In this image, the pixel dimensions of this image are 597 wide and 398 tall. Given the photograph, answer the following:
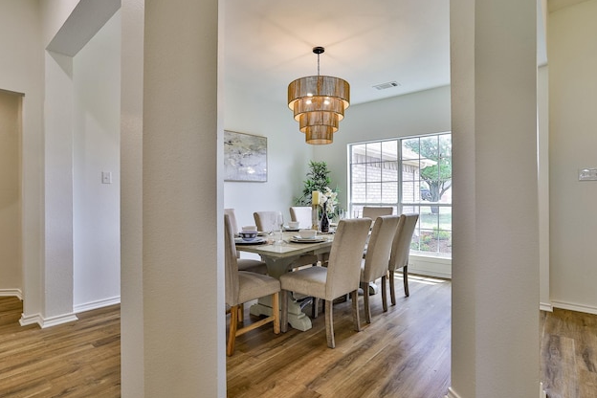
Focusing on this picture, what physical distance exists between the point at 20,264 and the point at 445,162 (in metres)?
5.70

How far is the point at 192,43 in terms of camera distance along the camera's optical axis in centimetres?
132

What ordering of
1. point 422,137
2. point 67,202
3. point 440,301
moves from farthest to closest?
point 422,137
point 440,301
point 67,202

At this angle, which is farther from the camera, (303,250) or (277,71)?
(277,71)

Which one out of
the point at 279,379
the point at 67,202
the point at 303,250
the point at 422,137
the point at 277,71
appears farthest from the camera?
the point at 422,137

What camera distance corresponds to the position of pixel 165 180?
1.25 m

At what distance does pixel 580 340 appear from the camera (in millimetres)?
2341

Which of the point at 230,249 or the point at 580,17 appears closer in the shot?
the point at 230,249

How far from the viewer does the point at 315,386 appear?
5.76 ft

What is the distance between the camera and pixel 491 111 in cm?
136

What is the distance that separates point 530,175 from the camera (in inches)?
53.9

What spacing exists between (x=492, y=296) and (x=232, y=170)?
365cm

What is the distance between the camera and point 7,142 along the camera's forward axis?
348cm

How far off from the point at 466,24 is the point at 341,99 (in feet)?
5.37

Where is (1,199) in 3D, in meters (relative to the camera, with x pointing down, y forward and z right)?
(0.01, 3.46, -3.42)

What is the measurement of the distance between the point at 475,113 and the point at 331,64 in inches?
106

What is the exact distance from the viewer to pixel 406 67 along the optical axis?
3795 millimetres

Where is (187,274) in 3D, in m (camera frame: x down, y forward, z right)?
(0.32, 1.30, -0.48)

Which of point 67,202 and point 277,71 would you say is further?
point 277,71

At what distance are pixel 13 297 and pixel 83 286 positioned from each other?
1230 mm

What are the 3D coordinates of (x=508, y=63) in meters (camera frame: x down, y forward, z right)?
(-0.61, 1.37, 0.94)

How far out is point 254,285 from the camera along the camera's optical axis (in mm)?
2278

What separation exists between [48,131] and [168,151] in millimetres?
2122
